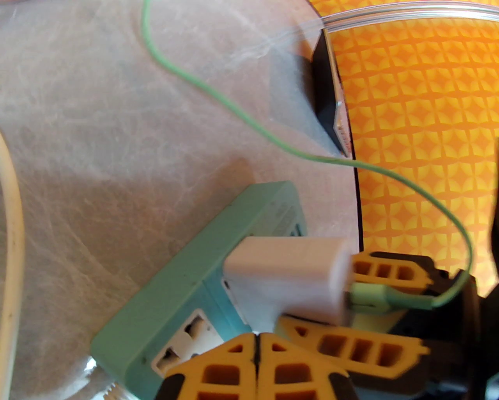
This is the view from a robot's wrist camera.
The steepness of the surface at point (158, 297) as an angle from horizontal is 87 degrees.
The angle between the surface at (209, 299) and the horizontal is 2 degrees.
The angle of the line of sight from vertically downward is 55 degrees.
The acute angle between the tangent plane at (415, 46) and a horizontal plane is 89 degrees.
